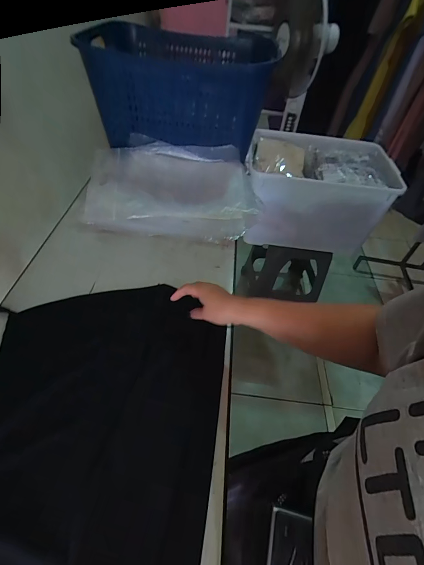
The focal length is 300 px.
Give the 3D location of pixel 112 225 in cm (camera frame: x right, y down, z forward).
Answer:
(-23.7, -13.6, 71.1)

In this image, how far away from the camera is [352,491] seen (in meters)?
0.223

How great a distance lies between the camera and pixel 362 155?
1200 mm

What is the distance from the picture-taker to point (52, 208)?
1.312m

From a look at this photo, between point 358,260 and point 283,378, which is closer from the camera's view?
point 283,378

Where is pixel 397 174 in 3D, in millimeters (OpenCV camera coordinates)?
(672, -392, 1081)

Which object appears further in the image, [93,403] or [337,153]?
[337,153]

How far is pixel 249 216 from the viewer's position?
0.774 meters

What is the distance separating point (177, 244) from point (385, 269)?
1555mm

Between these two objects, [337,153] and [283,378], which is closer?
[337,153]

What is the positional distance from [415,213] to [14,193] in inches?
69.55

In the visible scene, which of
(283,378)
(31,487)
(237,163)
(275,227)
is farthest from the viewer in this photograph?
(283,378)

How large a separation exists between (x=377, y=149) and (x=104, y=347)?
45.44 inches

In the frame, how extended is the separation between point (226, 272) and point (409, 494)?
1.734 feet

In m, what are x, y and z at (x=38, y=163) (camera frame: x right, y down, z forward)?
(-0.662, -0.455, 1.139)

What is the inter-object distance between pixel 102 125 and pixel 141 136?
122 millimetres

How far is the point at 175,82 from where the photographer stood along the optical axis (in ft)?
2.524

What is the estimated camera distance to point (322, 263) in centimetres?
128.1

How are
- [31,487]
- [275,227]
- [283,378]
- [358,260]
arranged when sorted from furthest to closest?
[358,260], [283,378], [275,227], [31,487]

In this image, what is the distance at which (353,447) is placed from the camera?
0.238m

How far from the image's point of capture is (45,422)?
0.433m

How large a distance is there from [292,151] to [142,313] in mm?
910

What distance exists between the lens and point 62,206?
1311 mm
